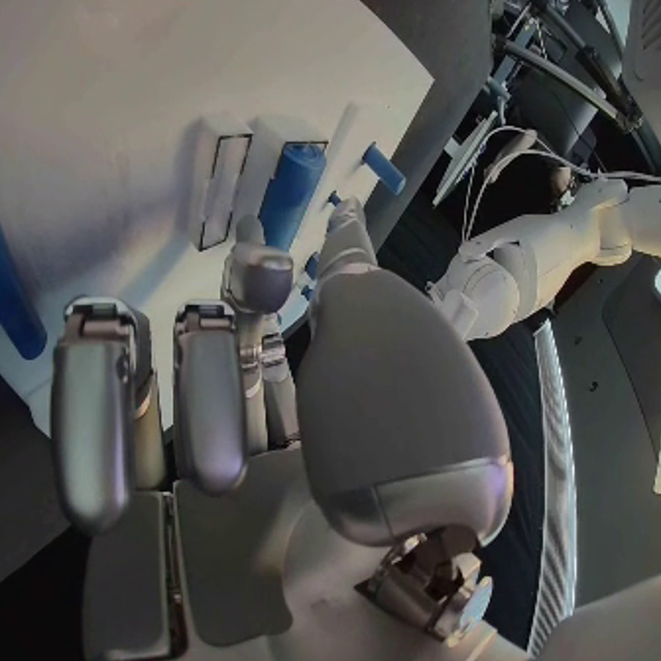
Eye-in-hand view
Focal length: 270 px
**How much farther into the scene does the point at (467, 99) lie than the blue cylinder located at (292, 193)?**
12.1 inches

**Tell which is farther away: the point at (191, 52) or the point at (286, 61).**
the point at (286, 61)

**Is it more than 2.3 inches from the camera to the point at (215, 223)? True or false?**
true

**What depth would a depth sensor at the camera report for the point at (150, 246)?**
4.3 inches

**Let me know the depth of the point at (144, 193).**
3.5 inches

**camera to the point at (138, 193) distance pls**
3.4 inches

